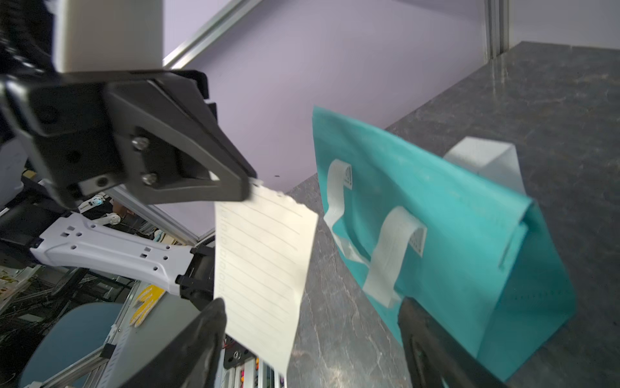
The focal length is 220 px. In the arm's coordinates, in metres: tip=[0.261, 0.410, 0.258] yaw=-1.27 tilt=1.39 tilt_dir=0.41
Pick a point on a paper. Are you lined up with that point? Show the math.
Paper: pixel (265, 228)
Where the gripper would land if lowered vertically: below the image
Gap right in the image ~ -0.015 m
Gap up in the image ~ 0.035 m
Image right, in the arm's axes = (cos(yaw), sin(yaw)) = (cos(-1.27), sin(-1.27)) = (0.296, -0.955)
Image up, in the arm's axes = (-sin(yaw), cos(yaw)) = (0.955, 0.296)
Move = gap right * image right + gap up * image up = -0.015 * (0.296, -0.955) + 0.035 * (0.955, 0.296) = (0.029, 0.025) m
Target = tip + move = (0.261, 0.410) + (0.029, 0.025) = (0.290, 0.435) m
Distance to move = sqrt(0.029**2 + 0.025**2) = 0.038 m
Lined up (within 0.02 m)? 0.038 >= 0.02, so no
